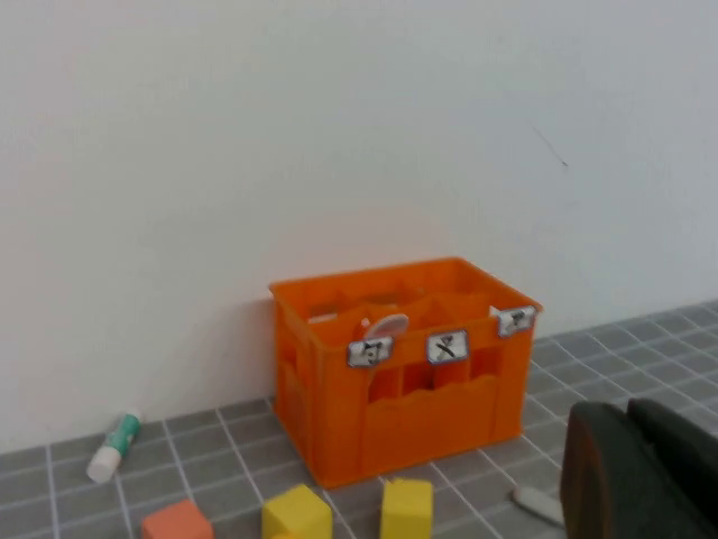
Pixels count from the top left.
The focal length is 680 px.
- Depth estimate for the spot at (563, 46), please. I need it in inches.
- About 26.7 in from the camera.
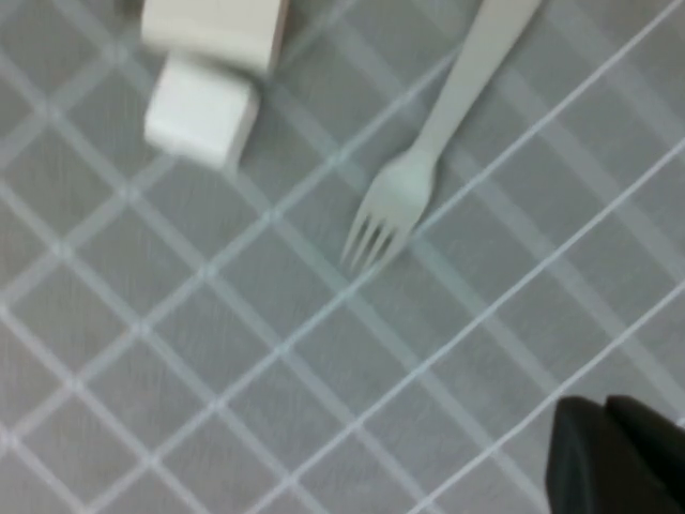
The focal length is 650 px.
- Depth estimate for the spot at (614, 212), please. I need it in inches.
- About 11.7 in from the camera.
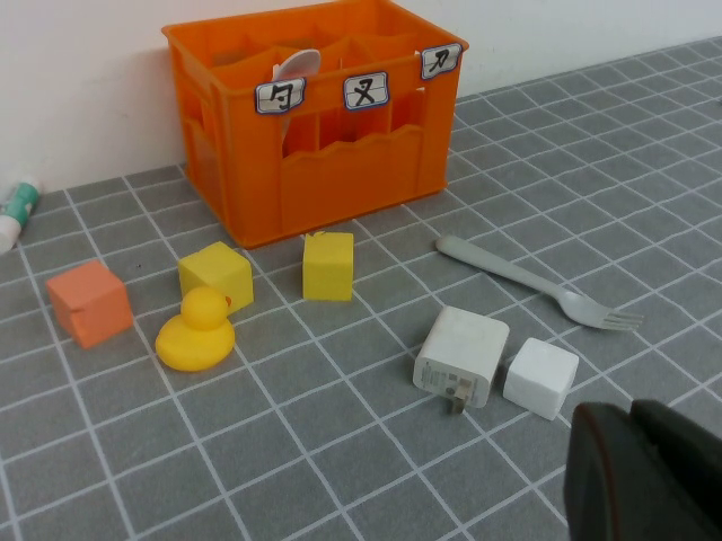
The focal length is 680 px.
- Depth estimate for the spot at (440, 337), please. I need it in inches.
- About 16.5 in from the camera.
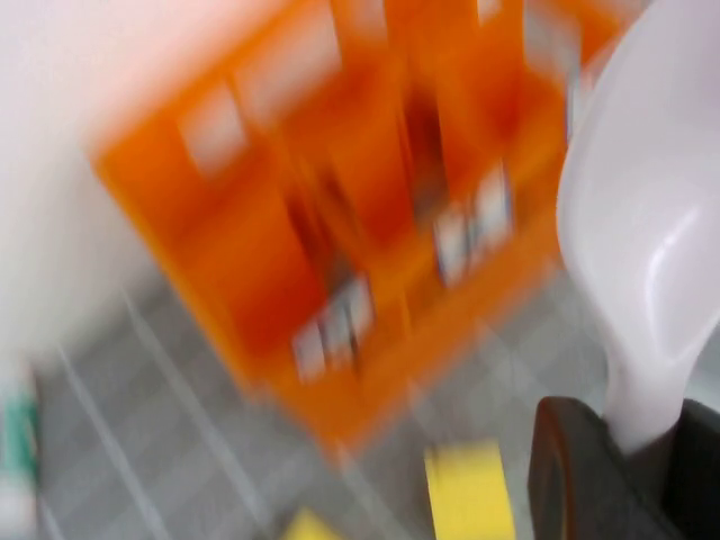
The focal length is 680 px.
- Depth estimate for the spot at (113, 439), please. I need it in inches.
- About 16.7 in from the camera.
